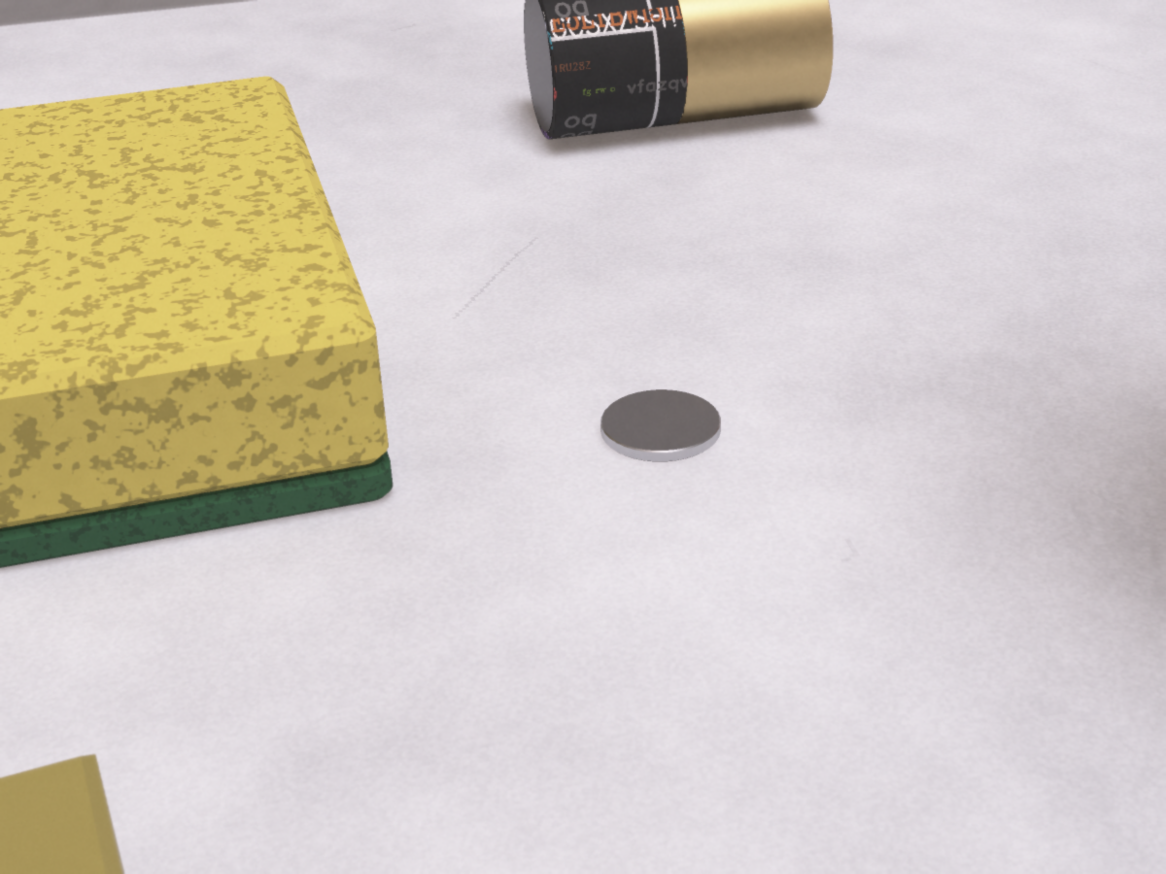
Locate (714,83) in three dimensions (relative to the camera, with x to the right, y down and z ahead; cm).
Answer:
(2.8, -7.5, 36.3)

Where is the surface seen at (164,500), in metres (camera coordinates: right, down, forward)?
(-0.060, 0.009, 0.247)

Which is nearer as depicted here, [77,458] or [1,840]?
[1,840]

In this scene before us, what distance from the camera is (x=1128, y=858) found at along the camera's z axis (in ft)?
0.625

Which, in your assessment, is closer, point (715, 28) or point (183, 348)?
point (183, 348)

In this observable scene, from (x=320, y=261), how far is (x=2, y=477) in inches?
2.21

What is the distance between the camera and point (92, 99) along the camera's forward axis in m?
0.321

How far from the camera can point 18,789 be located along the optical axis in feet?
0.567

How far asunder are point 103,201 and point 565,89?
0.364 feet

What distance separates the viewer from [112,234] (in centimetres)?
27.0

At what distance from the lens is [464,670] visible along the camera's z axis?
0.222m

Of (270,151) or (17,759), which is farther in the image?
(270,151)

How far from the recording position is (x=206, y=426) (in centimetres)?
24.1

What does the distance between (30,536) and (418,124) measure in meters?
0.170

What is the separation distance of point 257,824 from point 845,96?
0.247m

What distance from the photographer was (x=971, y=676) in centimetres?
21.8

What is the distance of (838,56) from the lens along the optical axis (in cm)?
41.3

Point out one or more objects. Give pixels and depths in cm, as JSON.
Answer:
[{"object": "coin", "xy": [661, 425], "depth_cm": 26.8}]
